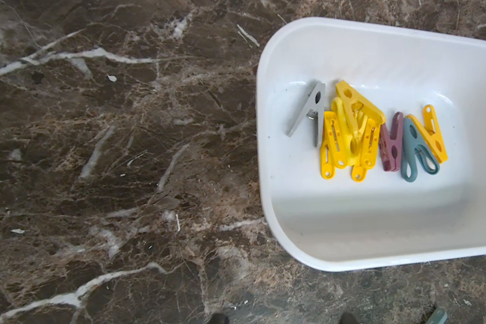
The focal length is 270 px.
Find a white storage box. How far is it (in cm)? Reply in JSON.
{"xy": [380, 224], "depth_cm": 24.9}
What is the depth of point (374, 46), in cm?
21.4
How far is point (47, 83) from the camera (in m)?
0.200
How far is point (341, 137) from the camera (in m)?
0.233
